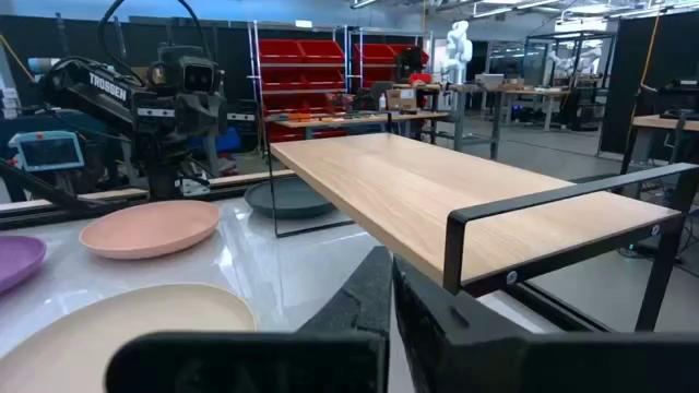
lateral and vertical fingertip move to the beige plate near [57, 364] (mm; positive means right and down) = [-260, 180]
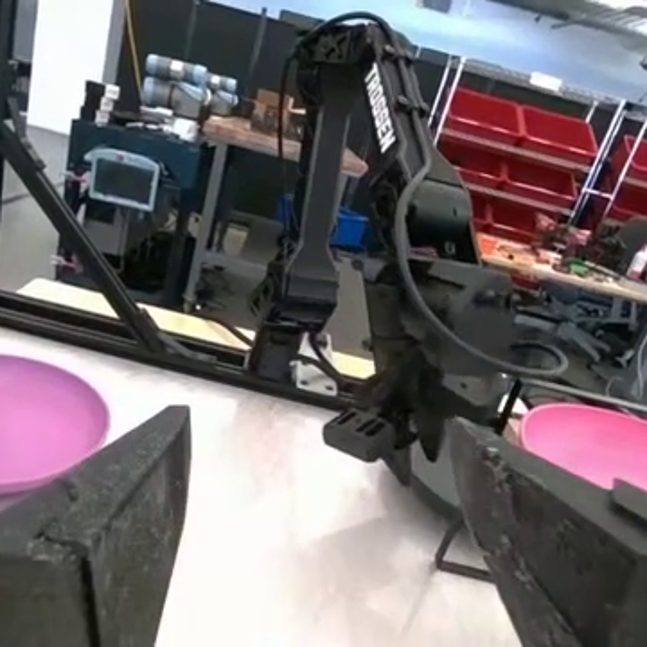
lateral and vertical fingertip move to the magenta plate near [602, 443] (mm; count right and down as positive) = [234, 165]
